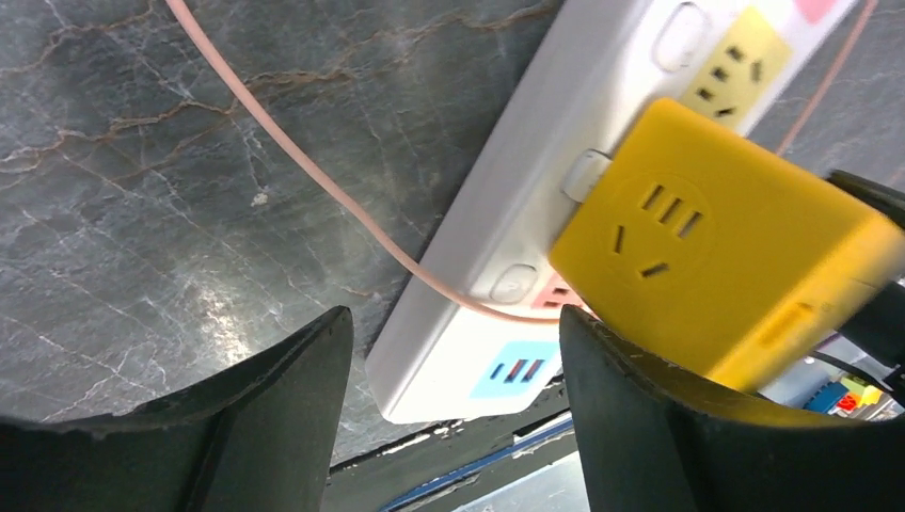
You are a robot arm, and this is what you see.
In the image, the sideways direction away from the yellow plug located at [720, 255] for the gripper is left.
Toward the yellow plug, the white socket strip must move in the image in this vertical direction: down.
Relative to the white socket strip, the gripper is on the left.
